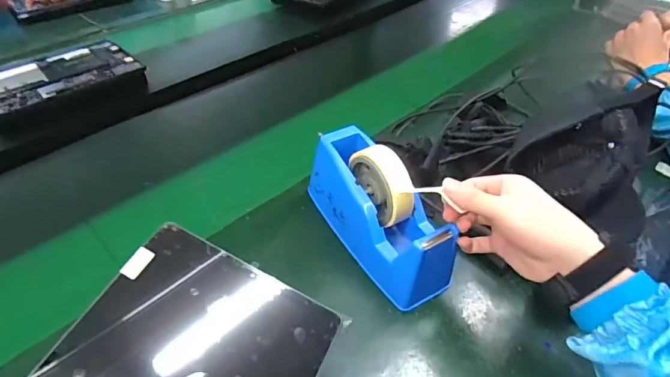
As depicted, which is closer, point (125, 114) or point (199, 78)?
point (125, 114)

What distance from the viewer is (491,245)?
41.3 centimetres

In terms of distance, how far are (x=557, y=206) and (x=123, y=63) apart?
2.393 feet

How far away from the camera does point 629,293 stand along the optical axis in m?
0.307

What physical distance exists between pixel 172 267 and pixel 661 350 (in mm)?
347

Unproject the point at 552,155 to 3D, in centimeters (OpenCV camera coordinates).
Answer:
(26.2, -3.9, 51.4)

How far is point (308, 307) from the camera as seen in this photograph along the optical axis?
1.094ft

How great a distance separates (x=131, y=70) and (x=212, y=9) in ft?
1.392

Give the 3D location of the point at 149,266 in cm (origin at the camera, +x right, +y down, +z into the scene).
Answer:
(-14.2, 6.0, 32.7)

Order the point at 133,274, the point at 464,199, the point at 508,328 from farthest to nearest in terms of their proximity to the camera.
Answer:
1. the point at 508,328
2. the point at 464,199
3. the point at 133,274

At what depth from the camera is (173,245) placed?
338 millimetres

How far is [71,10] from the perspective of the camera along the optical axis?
969 mm

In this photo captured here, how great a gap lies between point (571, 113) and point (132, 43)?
35.06 inches

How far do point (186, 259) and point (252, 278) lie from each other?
5.4 centimetres

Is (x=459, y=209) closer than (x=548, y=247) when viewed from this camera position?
No

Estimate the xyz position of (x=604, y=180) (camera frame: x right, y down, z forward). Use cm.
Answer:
(29.7, -0.9, 47.0)

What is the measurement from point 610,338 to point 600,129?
0.881 feet

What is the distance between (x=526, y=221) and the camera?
0.352 metres

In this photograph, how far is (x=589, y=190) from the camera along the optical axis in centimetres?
47.3

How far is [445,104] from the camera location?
2.263 feet

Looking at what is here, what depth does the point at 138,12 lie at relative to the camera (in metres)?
1.025

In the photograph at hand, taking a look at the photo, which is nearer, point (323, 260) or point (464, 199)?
point (464, 199)

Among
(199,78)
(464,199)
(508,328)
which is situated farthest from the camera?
(199,78)
